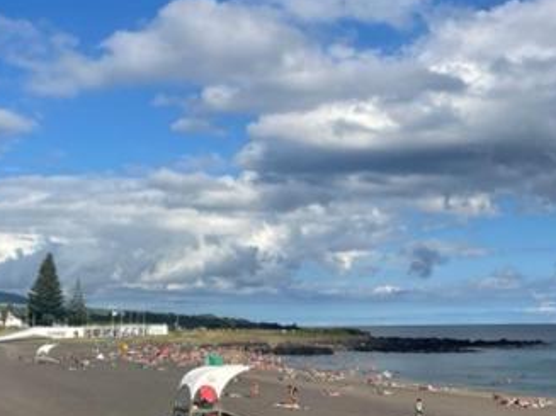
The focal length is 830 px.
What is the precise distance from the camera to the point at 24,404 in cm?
3455

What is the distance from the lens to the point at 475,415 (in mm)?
34117

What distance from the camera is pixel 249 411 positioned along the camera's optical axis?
3312 cm

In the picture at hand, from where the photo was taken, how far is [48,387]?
43.6 metres

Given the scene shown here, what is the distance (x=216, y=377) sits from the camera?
27823mm

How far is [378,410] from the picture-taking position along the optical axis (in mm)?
35422

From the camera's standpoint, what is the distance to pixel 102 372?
57.3 m

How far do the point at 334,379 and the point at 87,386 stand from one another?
2019 centimetres

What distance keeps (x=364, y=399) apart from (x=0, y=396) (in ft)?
57.4

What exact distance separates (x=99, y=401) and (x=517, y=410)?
1881cm

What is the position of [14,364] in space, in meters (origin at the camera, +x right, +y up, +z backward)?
(-20.75, -12.38, -64.67)

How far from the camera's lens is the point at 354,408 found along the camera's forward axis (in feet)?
118

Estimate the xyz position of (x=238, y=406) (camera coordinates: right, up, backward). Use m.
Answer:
(-1.69, -8.61, -35.36)

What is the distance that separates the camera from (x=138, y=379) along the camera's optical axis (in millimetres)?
51258

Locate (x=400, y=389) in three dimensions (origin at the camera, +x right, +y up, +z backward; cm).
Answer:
(733, -1093, -4911)

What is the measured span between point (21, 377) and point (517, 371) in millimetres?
42591
